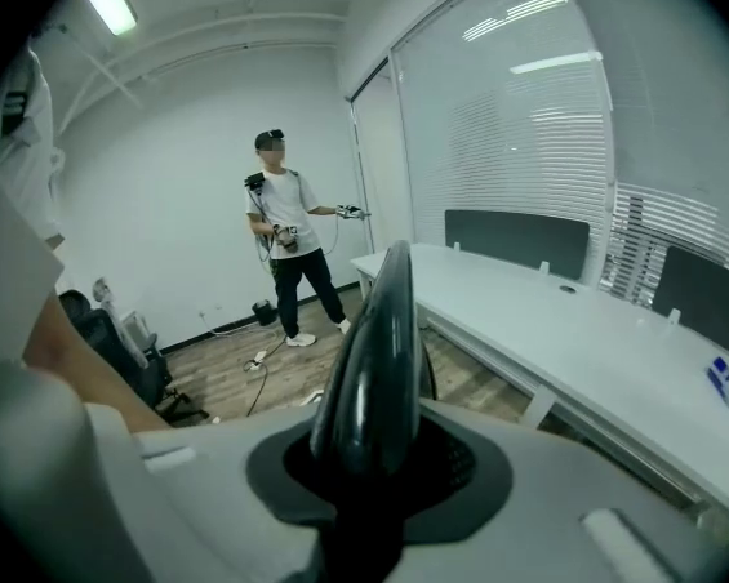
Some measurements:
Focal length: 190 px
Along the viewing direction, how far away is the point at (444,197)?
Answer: 1.11 meters
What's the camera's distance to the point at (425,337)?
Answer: 1.57 meters
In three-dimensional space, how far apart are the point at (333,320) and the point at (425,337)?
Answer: 0.87 meters
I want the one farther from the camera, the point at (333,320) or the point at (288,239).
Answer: the point at (333,320)
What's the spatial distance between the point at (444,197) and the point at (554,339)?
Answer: 1.06 meters
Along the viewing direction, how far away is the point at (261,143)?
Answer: 1.00 meters
